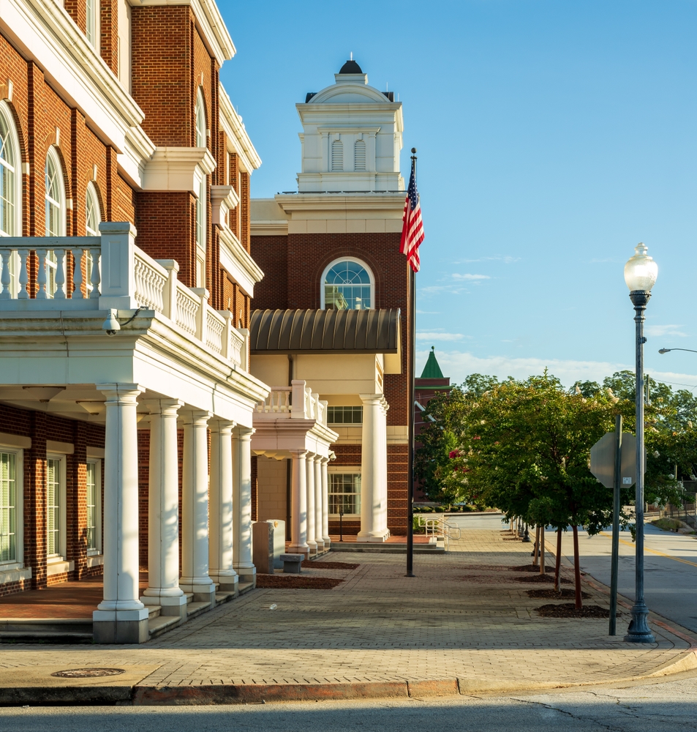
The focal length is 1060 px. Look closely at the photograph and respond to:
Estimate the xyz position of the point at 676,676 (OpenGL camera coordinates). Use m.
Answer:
(3.73, -3.52, -12.02)

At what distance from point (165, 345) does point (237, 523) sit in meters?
8.75

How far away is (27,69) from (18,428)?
233 inches

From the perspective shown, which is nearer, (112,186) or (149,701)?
(149,701)

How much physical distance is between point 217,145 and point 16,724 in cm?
2078

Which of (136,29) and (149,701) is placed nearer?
(149,701)

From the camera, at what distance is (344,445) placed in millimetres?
44750

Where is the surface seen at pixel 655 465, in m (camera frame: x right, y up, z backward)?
(5.29, -1.71, -18.22)

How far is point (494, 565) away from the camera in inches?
1245

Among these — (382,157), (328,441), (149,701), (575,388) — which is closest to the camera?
(149,701)

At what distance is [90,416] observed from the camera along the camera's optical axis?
20891 mm

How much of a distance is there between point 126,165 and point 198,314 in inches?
228

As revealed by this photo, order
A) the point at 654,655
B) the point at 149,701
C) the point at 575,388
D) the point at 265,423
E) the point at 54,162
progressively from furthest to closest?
the point at 265,423
the point at 575,388
the point at 54,162
the point at 654,655
the point at 149,701

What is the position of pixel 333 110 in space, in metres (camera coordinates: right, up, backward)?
(-0.77, 12.83, -53.09)

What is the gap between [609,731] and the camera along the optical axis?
8711 millimetres

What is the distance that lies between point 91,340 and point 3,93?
464 centimetres

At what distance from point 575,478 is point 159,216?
35.5 ft

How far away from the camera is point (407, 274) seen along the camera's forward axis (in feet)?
148

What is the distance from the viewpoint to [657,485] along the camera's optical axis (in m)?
18.5

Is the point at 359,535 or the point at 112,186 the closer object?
the point at 112,186

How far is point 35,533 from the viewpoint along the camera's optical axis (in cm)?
1859

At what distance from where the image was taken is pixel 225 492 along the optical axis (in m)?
20.1

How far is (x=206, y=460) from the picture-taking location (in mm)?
18109
